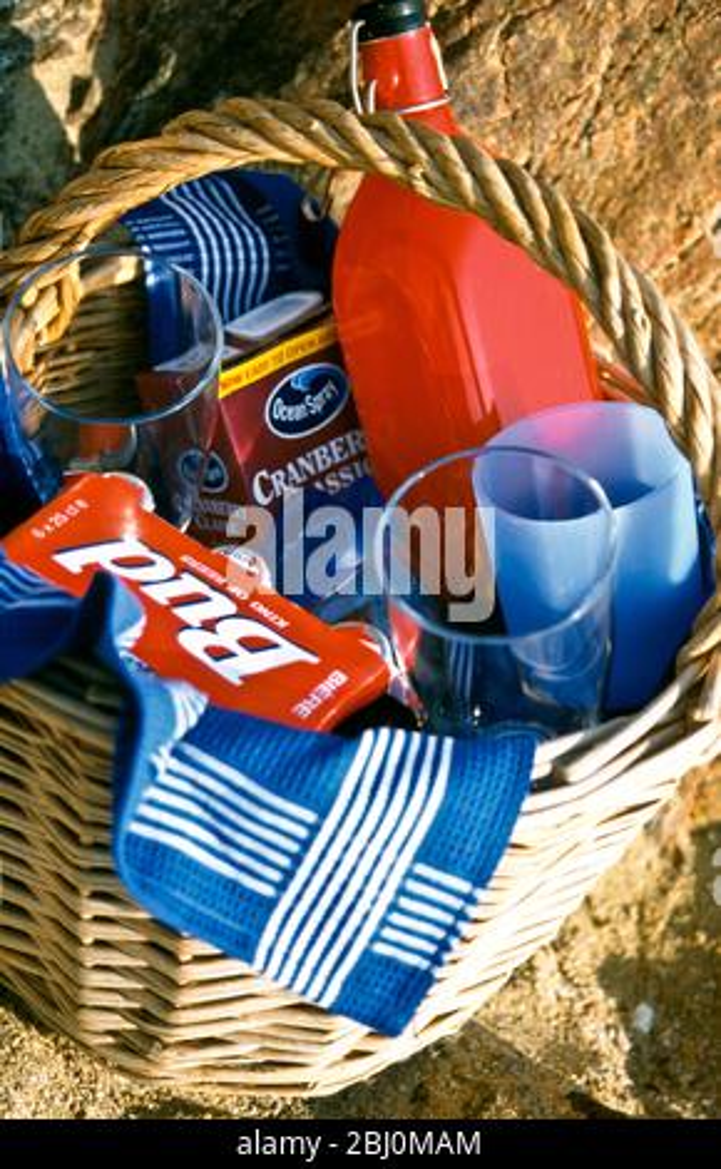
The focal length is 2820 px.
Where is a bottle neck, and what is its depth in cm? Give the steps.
Location: (408, 78)
Opposite edges: (376, 41), (453, 133)
Span in pixels = √((453 - 376)² + (133 - 41)²) = 120 px
Physical span ≈ 4.4 cm
Distance from the camera = focal length · physical span / span in pixels = 2820 · 4.4 / 120 = 103.4 cm
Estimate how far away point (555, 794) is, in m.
0.926
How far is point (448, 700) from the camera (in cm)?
97.6
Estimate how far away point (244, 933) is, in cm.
91.9
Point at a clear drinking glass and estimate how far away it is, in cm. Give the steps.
Location: (500, 590)
Opposite edges: (481, 451), (518, 720)
Span in pixels = √((518 - 481)² + (720 - 451)²) = 272 px
Physical span ≈ 9.6 cm
Distance from the camera = focal length · physical span / span in pixels = 2820 · 9.6 / 272 = 99.5 cm
